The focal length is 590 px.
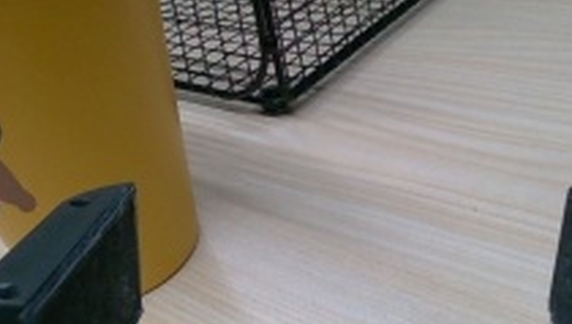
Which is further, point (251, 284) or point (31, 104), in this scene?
point (251, 284)

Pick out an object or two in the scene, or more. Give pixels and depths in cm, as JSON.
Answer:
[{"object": "cup", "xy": [17, 74], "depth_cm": 13.8}]

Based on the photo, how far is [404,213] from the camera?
0.676ft

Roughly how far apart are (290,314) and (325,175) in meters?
0.070

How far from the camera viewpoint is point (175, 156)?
184mm

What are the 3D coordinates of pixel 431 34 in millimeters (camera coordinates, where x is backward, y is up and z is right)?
(-323, 70, 79)

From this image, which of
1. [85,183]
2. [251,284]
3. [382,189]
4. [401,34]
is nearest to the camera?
[85,183]

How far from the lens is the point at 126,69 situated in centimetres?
15.4

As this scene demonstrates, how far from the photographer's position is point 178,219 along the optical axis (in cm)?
19.2

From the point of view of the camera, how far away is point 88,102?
14.9 centimetres

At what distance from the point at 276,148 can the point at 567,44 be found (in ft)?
0.512

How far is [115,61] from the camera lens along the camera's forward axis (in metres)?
0.150

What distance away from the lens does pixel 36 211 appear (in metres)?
0.161

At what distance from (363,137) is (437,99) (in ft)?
0.143

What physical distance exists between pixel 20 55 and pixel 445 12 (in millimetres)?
269

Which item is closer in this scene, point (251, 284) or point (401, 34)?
point (251, 284)

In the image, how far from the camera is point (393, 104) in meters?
0.268

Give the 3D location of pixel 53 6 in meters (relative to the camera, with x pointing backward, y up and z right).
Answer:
(-0.133, 0.035, -0.052)
